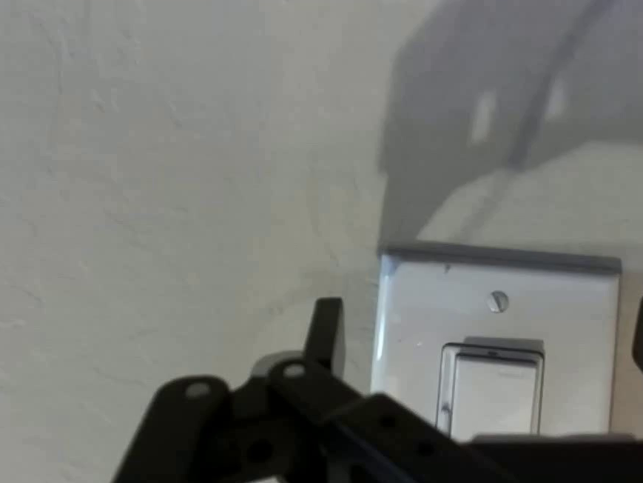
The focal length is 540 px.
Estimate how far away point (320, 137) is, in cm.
18.8
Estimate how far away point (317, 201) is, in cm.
18.8
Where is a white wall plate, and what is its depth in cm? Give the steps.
Position in the image: (482, 308)
Endpoints: (376, 335), (613, 354)
Apparent size = √((613 − 376)² + (354 − 335)²) = 238 px
Physical size ≈ 7.7 cm
Distance = focal length × physical size ÷ apparent size = 540 × 7.7 ÷ 238 = 17.5 cm
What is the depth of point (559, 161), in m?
0.182
